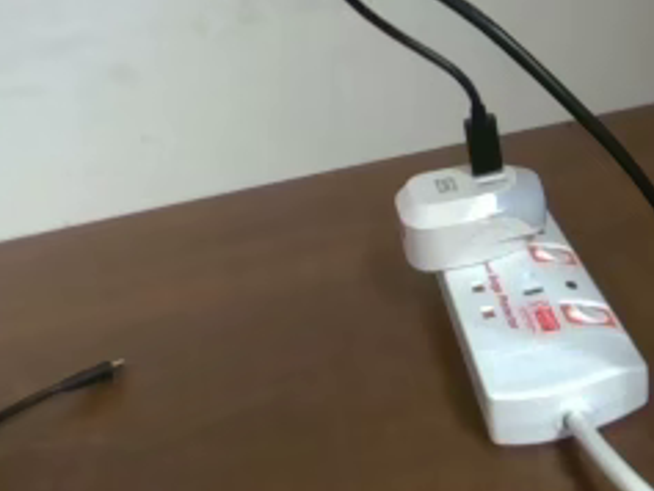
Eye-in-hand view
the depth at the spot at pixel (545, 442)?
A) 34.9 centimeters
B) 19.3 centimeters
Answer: A
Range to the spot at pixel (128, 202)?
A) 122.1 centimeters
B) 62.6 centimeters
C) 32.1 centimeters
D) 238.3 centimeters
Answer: B
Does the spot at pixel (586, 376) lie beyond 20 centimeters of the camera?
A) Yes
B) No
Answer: A
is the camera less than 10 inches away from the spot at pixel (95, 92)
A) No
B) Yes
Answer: A
